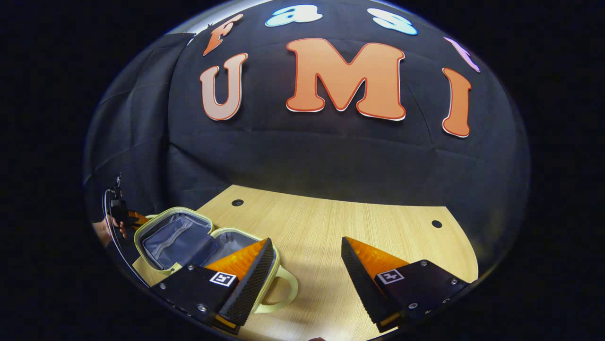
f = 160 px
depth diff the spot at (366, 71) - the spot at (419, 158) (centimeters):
-10
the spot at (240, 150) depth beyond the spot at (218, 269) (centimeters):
48
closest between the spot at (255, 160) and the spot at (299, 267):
spot at (299, 267)
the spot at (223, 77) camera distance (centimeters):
41
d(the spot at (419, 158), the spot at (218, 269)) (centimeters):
57
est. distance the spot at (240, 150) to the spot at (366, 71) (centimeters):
54
